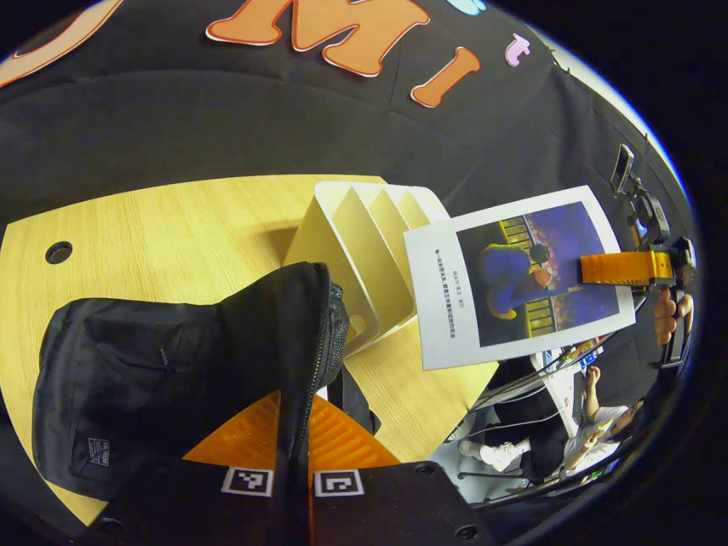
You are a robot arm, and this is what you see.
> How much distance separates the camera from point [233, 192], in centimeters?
55.8 centimeters
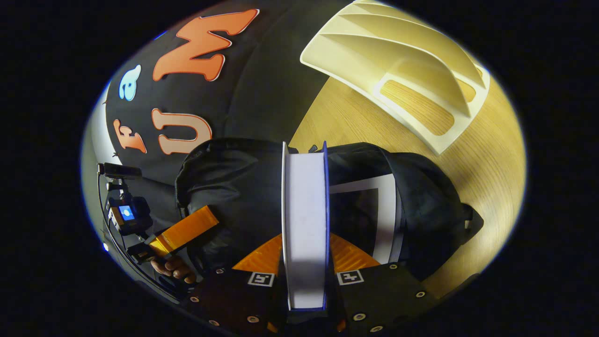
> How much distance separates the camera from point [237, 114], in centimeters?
51.2 centimeters
